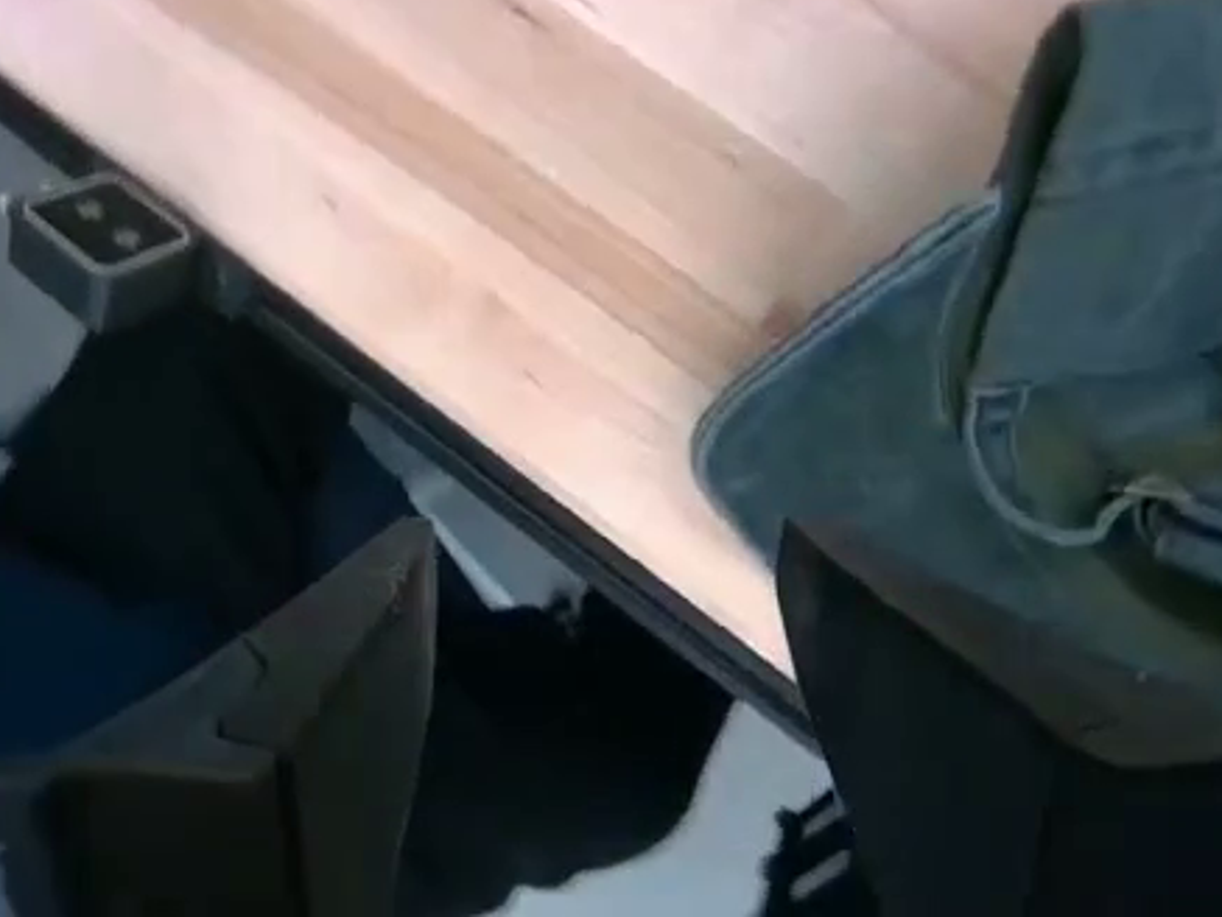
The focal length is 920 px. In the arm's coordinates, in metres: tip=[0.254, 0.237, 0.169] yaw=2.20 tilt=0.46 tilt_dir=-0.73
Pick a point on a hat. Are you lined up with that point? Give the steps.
Hat: pixel (1097, 403)
Where the gripper would land: (860, 221)
Offset right in the picture ~ 0.067 m
Offset up in the picture ~ -0.039 m
Picture right, in the arm's axes = (cos(yaw), sin(yaw)) = (cos(2.20), sin(2.20)) = (-0.589, 0.808)
Picture up, in the arm's axes = (-sin(yaw), cos(yaw)) = (-0.808, -0.589)
Move = offset right * picture right + offset up * picture up = 0.067 * (-0.589, 0.808) + (-0.039) * (-0.808, -0.589) = (-0.008, 0.077) m
Target = tip + move = (0.254, 0.237) + (-0.008, 0.077) = (0.246, 0.314) m
Distance to move = sqrt((-0.008)**2 + 0.077**2) = 0.077 m
Lined up (within 0.02 m)? 0.077 >= 0.02, so no
